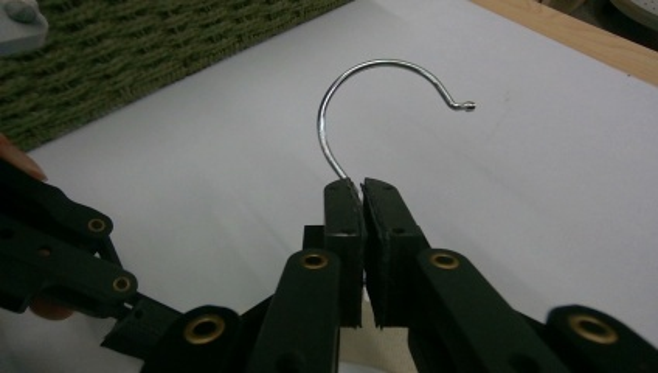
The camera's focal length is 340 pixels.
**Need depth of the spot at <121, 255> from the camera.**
0.171 m or so.

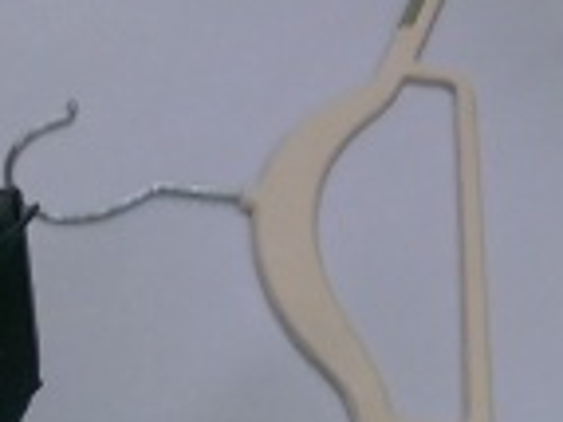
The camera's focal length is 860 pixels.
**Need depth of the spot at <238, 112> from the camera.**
0.302 m or so.

